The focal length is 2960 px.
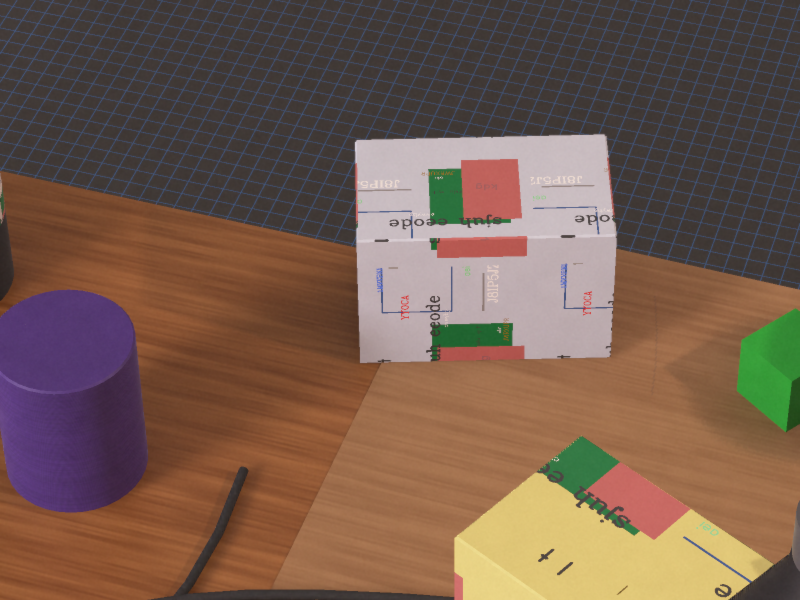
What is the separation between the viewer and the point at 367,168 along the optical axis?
129.7cm

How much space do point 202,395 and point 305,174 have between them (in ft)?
4.407

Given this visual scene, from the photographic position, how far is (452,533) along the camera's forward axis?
124.5cm

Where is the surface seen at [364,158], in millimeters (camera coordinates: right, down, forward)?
(-16, -62, 1302)

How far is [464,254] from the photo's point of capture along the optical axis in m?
1.271

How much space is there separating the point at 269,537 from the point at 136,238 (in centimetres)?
19.7

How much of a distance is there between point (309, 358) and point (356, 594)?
0.469ft

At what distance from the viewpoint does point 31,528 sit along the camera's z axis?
125.1cm

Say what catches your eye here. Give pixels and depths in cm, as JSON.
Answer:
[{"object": "cylinder", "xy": [71, 401], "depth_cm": 120.9}]

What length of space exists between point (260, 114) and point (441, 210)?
1435 mm

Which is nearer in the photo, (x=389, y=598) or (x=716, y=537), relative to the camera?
(x=716, y=537)

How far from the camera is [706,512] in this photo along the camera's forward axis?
125.1 centimetres

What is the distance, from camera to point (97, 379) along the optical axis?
1.210 metres

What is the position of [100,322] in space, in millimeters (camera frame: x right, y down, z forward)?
(-125, 9, 1233)

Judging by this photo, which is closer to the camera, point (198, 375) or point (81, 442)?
point (81, 442)

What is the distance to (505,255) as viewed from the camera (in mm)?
1272

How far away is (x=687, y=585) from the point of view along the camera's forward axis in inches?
40.45

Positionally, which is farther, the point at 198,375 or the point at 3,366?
the point at 198,375
